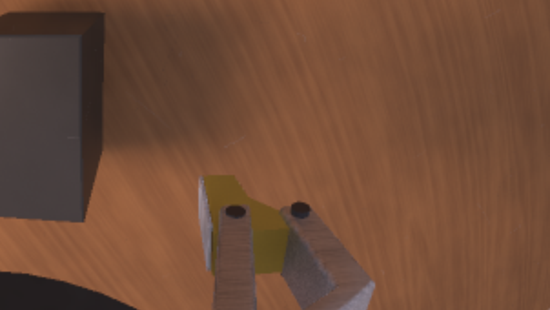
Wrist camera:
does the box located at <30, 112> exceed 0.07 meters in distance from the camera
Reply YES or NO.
YES.
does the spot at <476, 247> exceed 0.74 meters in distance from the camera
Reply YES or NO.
NO.
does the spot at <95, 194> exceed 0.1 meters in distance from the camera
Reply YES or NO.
YES.
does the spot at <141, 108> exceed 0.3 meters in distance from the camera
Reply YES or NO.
NO.
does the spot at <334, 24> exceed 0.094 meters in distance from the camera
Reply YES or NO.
YES.
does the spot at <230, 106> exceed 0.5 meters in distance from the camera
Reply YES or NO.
NO.
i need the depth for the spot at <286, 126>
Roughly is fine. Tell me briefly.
Maybe 0.25 meters.
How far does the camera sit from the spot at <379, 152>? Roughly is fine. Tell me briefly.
About 0.27 meters from the camera.
